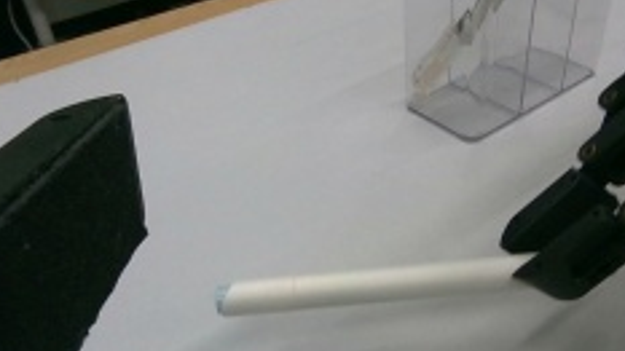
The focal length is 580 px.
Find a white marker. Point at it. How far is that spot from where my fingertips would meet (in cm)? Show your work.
Where the fingertips would meet: pixel (380, 122), depth ≈ 10.8 cm
White marker: pixel (478, 274), depth ≈ 21.8 cm
Forward = object depth - fingertip depth = 21.8 - 10.8 = 11.0 cm
Right of the fingertips ≈ 4.2 cm
Down from the fingertips ≈ 5.2 cm
Straight-line distance = √(forward² + right² + down²) = √(11.0² + 4.2² + 5.2²) = 12.9 cm
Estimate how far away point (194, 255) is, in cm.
27.9
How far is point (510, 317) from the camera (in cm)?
23.8
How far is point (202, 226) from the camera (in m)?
0.295
